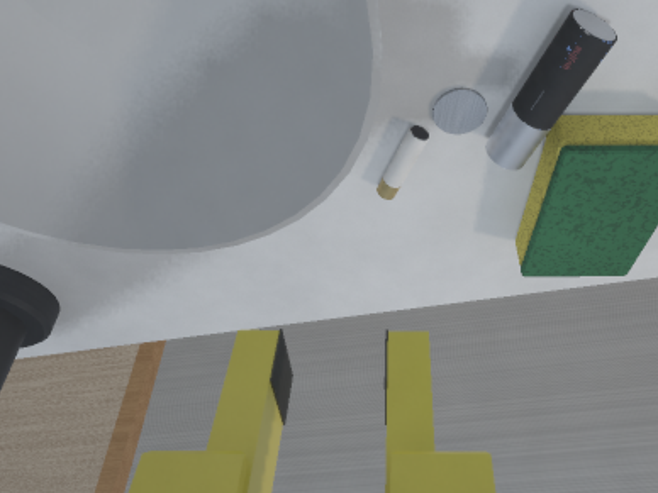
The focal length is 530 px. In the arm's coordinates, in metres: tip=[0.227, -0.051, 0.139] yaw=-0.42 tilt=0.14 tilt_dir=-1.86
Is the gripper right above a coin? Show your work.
Coin: at (460, 110)
Spot straight below the gripper: (348, 158)
Error right in the image: about 0.048 m
Error up in the image: about -0.026 m (measured parallel to the ground, though from here the point appears above the landing spot)
Image right, in the arm's axes = (cos(yaw), sin(yaw)) = (cos(-0.42), sin(-0.42)) = (0.913, -0.408)
Image up, in the arm's axes = (-sin(yaw), cos(yaw)) = (0.408, 0.913)
Move = error right * image right + error up * image up = 0.048 * (0.913, -0.408) + (-0.026) * (0.408, 0.913) = (0.033, -0.043) m
Target = tip + move = (0.227, -0.051) + (0.033, -0.043) = (0.260, -0.094) m
Distance to move = sqrt(0.033^2 + (-0.043)^2) = 0.054 m
Lined up (within 0.02 m)? 0.054 >= 0.02, so no
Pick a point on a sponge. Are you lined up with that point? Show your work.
Sponge: at (602, 192)
Spot straight below the gripper: (348, 158)
Error right in the image: about 0.117 m
Error up in the image: about -0.053 m
Image right, in the arm's axes = (cos(yaw), sin(yaw)) = (cos(-0.42), sin(-0.42)) = (0.913, -0.408)
Image up, in the arm's axes = (-sin(yaw), cos(yaw)) = (0.408, 0.913)
Move = error right * image right + error up * image up = 0.117 * (0.913, -0.408) + (-0.053) * (0.408, 0.913) = (0.085, -0.096) m
Target = tip + move = (0.227, -0.051) + (0.085, -0.096) = (0.312, -0.147) m
Distance to move = sqrt(0.085^2 + (-0.096)^2) = 0.128 m
Lined up (within 0.02 m)? 0.128 >= 0.02, so no
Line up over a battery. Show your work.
Battery: at (402, 161)
Spot straight below the gripper: (348, 158)
Error right in the image: about 0.021 m
Error up in the image: about -0.050 m
Image right, in the arm's axes = (cos(yaw), sin(yaw)) = (cos(-0.42), sin(-0.42)) = (0.913, -0.408)
Image up, in the arm's axes = (-sin(yaw), cos(yaw)) = (0.408, 0.913)
Move = error right * image right + error up * image up = 0.021 * (0.913, -0.408) + (-0.050) * (0.408, 0.913) = (-0.001, -0.054) m
Target = tip + move = (0.227, -0.051) + (-0.001, -0.054) = (0.226, -0.105) m
Distance to move = sqrt((-0.001)^2 + (-0.054)^2) = 0.054 m
Lined up to begin with (within 0.02 m)? 0.054 >= 0.02, so no
